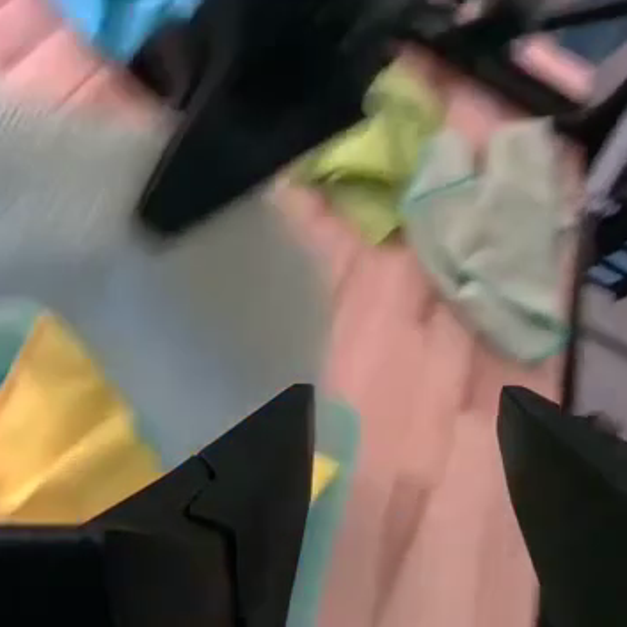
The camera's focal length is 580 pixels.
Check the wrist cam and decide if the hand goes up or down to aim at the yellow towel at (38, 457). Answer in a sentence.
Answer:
Judging by the wrist camera, the tool tip reaches alignment with the yellow towel at (38, 457) by moving down.
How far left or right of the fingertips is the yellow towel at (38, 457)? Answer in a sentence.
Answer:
Relative to the jaws, the side-to-side position of the yellow towel at (38, 457) is 19.2 cm to the left.
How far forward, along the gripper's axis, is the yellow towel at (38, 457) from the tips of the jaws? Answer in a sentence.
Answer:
The remaining forward travel before the fingers are even with the yellow towel at (38, 457) is 17.4 cm.
